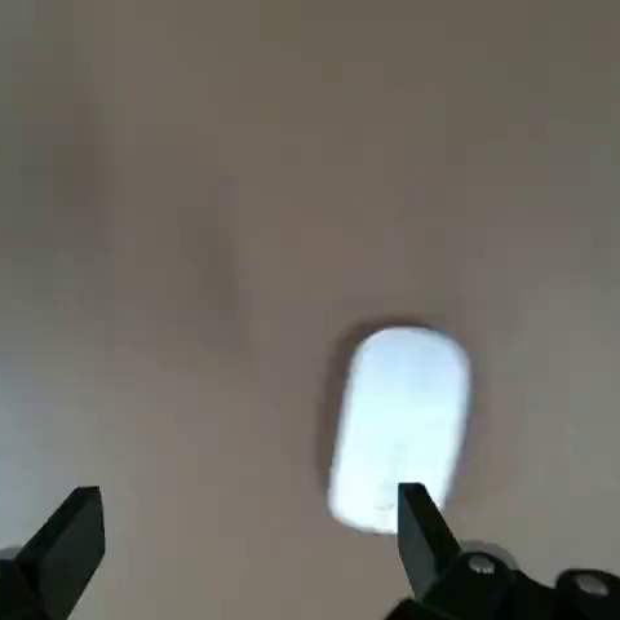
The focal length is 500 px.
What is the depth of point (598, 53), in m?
0.25
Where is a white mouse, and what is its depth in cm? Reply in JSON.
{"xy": [402, 425], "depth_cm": 25.6}
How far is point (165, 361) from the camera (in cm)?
28.1
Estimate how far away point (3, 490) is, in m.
0.30
